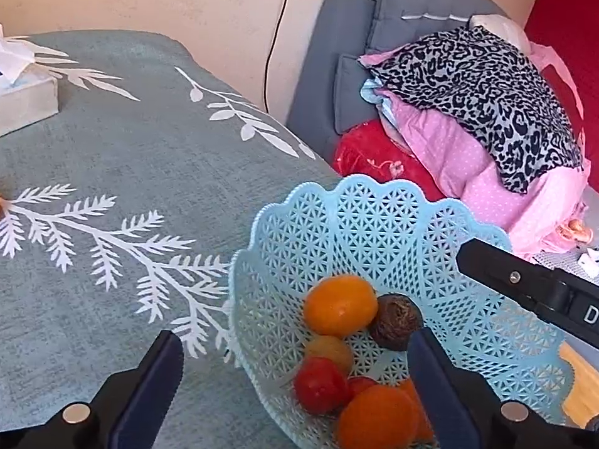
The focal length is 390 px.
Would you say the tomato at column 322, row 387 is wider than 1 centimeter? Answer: Yes.
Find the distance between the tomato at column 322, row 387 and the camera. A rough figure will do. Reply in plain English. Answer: 17 centimeters.
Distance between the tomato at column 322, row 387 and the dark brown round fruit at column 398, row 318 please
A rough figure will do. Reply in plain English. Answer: Somewhere around 8 centimeters.
